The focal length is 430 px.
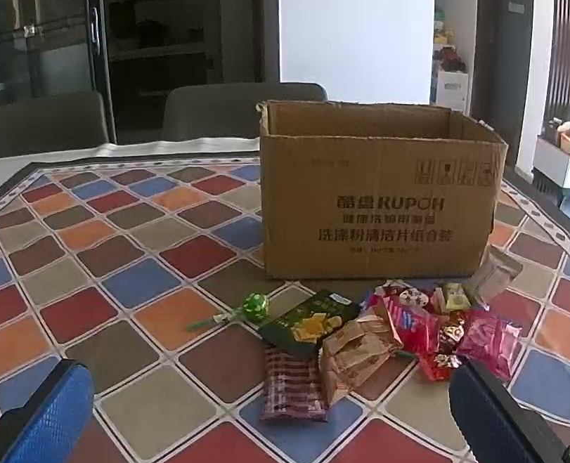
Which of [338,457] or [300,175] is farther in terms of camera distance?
[300,175]

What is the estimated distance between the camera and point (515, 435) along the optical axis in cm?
7.1

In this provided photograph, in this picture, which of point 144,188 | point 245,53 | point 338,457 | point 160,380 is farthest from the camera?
point 245,53

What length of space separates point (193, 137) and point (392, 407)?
763mm

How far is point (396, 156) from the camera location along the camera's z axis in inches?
14.33

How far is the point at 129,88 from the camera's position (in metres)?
3.35

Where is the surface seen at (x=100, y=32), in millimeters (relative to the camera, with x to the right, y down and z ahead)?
(-750, -821, 1525)

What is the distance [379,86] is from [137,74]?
2.46 meters

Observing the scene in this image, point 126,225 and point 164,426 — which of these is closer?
point 164,426

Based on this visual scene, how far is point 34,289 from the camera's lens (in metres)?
0.41

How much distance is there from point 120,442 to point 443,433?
22.4 centimetres

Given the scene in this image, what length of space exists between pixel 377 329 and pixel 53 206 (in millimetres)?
541

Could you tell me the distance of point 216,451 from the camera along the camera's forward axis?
255 mm

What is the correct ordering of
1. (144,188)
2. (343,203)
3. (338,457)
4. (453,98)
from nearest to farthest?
(338,457) < (343,203) < (144,188) < (453,98)

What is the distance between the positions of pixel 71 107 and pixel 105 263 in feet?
2.30

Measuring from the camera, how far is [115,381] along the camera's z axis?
30.6cm

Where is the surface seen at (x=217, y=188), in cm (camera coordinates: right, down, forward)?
(-10.2, -6.5, 65.1)

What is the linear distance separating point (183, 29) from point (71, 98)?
8.758ft

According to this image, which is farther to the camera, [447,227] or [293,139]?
[447,227]

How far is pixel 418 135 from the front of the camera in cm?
49.7

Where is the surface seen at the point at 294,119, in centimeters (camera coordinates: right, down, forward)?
(1.2, -13.0, 48.9)

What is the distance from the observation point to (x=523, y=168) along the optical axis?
268.4 cm

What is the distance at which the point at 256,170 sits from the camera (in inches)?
28.36
